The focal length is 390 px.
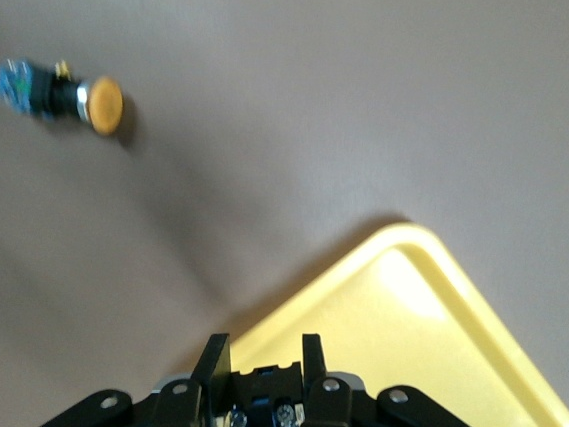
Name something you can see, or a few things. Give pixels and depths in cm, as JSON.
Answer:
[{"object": "yellow button", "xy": [106, 106], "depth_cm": 27.9}]

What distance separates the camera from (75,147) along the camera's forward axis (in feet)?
1.007

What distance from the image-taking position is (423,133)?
12.09 inches

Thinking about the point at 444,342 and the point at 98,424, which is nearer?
the point at 98,424

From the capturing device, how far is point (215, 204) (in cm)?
31.3

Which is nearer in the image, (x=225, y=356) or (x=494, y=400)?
(x=225, y=356)

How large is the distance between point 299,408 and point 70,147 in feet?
0.909

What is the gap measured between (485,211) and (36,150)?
1.199 ft

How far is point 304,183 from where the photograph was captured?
0.311m

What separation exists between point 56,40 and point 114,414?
0.978 feet

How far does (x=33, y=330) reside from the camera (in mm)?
324

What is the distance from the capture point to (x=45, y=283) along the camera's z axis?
0.319 meters

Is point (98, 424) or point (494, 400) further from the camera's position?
point (494, 400)

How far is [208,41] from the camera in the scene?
29.8 centimetres

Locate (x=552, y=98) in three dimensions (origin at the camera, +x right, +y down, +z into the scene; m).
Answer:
(0.215, -0.092, 0.304)

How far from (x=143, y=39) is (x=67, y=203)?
0.143 metres

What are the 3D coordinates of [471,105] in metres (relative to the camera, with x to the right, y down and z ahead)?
(0.149, -0.086, 0.305)

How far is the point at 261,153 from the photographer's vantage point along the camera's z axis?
30.8 centimetres
